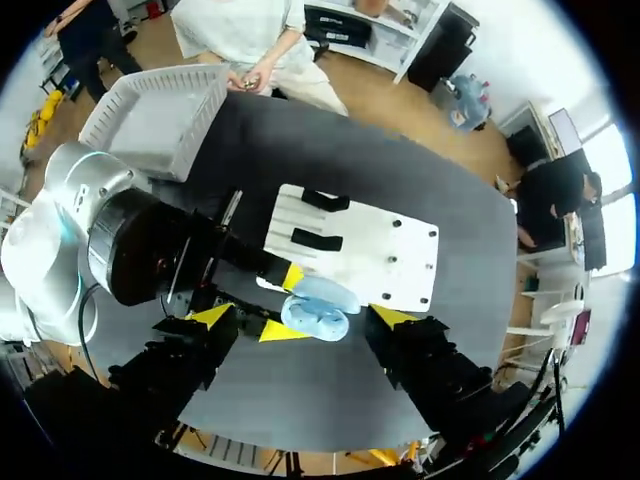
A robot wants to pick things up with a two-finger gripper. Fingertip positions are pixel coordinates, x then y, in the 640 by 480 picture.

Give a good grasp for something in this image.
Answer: [[283, 236], [344, 246]]

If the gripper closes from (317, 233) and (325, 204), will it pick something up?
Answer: No

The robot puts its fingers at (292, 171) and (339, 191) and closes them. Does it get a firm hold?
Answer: No

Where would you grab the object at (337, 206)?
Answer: [[319, 216], [325, 191]]

